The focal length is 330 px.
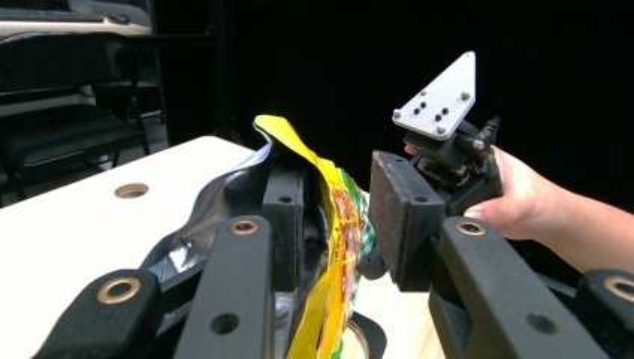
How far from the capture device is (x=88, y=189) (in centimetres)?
50.7

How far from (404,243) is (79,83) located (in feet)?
4.25

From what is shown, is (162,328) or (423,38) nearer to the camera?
(162,328)

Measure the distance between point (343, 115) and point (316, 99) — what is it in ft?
0.42

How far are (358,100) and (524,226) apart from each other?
788mm

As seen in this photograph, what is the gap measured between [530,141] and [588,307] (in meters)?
0.80

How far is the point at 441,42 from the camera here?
78.8 cm

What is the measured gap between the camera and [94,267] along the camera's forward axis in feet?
1.23

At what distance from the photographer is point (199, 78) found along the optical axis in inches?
59.98

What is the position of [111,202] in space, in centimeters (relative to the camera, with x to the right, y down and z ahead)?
(-30.8, 3.4, 48.4)

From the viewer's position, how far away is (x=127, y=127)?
48.59 inches

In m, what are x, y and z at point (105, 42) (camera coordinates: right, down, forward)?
(-0.683, -0.443, 1.039)

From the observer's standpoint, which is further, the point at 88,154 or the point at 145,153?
the point at 145,153

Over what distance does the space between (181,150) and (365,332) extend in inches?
21.71

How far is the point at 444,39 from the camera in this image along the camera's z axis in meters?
0.78

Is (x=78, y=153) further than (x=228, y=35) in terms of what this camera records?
No

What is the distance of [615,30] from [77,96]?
184.9 cm

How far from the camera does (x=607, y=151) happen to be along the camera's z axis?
64.2 centimetres

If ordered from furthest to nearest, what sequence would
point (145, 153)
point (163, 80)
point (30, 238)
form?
point (163, 80), point (145, 153), point (30, 238)

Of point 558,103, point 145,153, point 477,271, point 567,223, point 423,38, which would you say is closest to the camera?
point 477,271

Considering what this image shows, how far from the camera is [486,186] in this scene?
0.854 feet

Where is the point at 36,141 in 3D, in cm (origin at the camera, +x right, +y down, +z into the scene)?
(-90.2, -12.4, 103.6)

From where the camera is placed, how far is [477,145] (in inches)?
9.28
